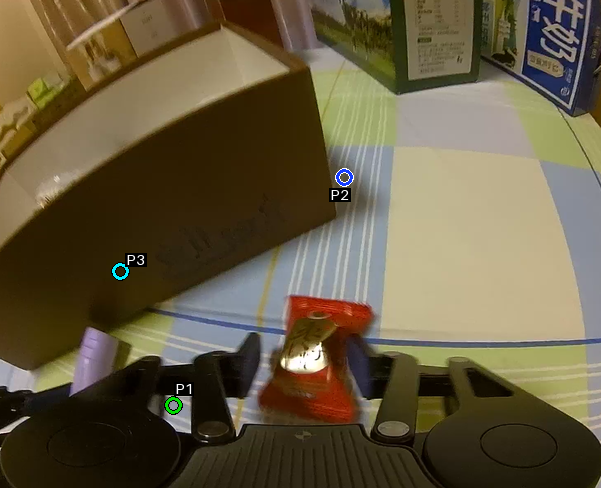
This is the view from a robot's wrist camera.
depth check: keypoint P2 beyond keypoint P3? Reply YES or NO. YES.
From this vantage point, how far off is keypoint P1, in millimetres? I'd estimate 168 mm.
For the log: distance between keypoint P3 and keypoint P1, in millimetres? Just about 94 mm.
